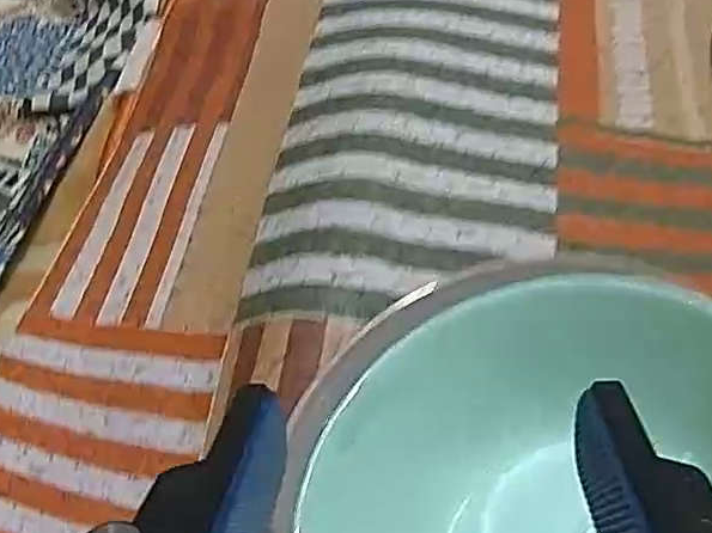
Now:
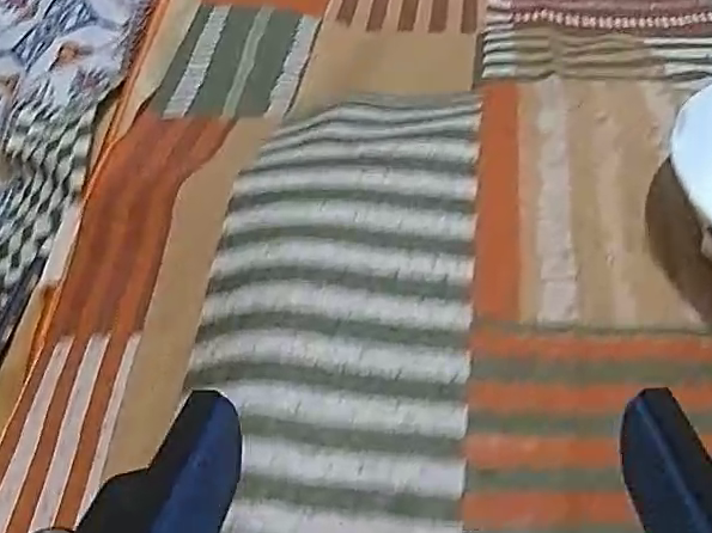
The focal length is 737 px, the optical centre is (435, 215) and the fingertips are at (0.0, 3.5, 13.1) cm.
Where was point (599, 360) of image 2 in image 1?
[673, 164]
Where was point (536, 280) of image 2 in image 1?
[614, 93]
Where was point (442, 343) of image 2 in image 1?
[531, 134]
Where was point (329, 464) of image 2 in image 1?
[429, 227]
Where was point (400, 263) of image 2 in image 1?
[490, 65]
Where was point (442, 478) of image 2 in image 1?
[536, 247]
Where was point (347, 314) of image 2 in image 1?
[443, 103]
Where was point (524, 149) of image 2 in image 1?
out of view
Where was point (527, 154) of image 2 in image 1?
out of view
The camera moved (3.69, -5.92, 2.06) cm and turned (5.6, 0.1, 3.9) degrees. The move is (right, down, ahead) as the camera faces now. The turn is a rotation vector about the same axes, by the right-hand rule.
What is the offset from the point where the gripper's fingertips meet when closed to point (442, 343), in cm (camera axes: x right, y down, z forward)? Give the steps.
Match in image 1: (531, 134)
Lens distortion: small
With the camera's turn undone = (531, 134) rotated by (-5.6, -0.1, -3.9) degrees = (526, 200)
Parallax in y = 200 - 343 = -143 px
Pixels from centre = 200 - 215 = -15 px
Depth = (focal length * move down - pixels from centre * move ahead) / parallax = (737 * (-5.92) - (-15) * 2.06) / (-143) = (-4363.04 - (-30.9)) / (-143) = -4332.14 / (-143) = 30.3 cm
Right of the camera = (x - centre x) * depth / focal length = (442 - 435) * 30.3 / 737 = 0.3 cm
Down from the camera = (y - centre y) * depth / focal length = (343 - 215) * 30.3 / 737 = 5.3 cm
From the fingertips = (right, down, depth) - fingertips = (0.3, 5.3, 30.3) - (0.0, 3.5, 13.1) = (0.3, 1.8, 17.2) cm
Between the fingers? no
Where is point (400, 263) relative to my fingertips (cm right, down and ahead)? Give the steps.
Match in image 1: (490, 65)
Lens distortion: small
With the camera's turn undone = (490, 65) rotated by (-5.6, -0.1, -3.9) degrees = (480, 135)
Parallax in y = 135 - 263 = -128 px
Pixels from centre = 135 - 215 = -80 px
Depth = (focal length * move down - pixels from centre * move ahead) / parallax = (737 * (-5.92) - (-80) * 2.06) / (-128) = (-4363.04 - (-164.8)) / (-128) = -4198.24 / (-128) = 32.8 cm
Right of the camera = (x - centre x) * depth / focal length = (400 - 435) * 32.8 / 737 = -1.6 cm
Down from the camera = (y - centre y) * depth / focal length = (263 - 215) * 32.8 / 737 = 2.1 cm
From the fingertips = (right, down, depth) - fingertips = (-1.6, 2.1, 32.8) - (0.0, 3.5, 13.1) = (-1.6, -1.4, 19.7) cm
Between the fingers? no
